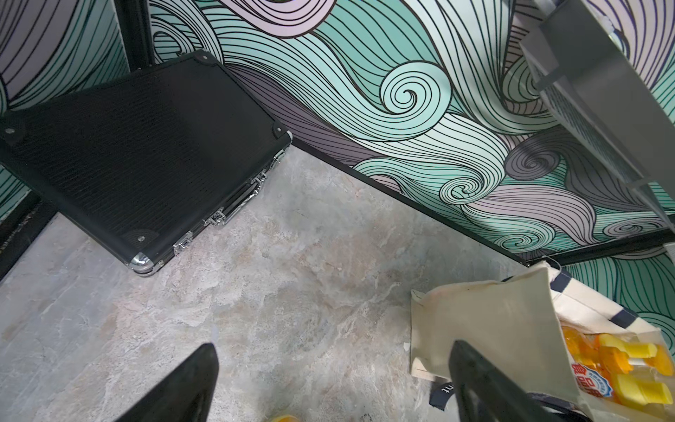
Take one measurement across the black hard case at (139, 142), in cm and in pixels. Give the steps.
True span ≈ 30.0 cm
Endpoints: (68, 219), (217, 60)
Span in the image = √((217 - 68)² + (219 - 60)²) = 218 px
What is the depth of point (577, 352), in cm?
39.3
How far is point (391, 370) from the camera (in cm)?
41.9
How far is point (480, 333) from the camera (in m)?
0.353
